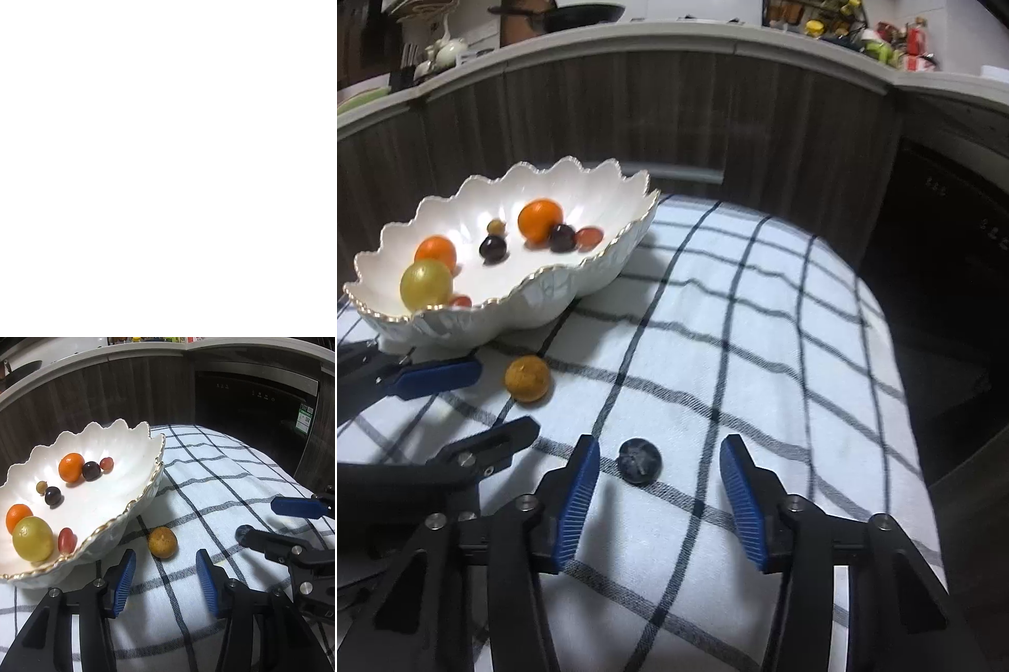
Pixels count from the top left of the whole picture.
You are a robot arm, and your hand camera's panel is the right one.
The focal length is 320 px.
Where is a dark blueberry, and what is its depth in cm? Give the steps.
Location: (638, 460)
Endpoints: (618, 455), (661, 469)
Size in the image = sqrt((661 - 618)**2 + (469 - 455)**2) = 45 px
True size ~ 2.1 cm
Distance = focal length * true size / size in the image = 320 * 2.1 / 45 = 14.9 cm
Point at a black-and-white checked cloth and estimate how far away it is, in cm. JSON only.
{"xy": [758, 362], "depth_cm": 19.4}
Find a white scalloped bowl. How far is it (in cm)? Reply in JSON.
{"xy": [551, 294], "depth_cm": 16.3}
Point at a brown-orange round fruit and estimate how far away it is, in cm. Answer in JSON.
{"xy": [527, 378], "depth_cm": 16.4}
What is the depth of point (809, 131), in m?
0.527
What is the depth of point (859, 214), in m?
0.632
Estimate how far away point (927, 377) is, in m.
0.387
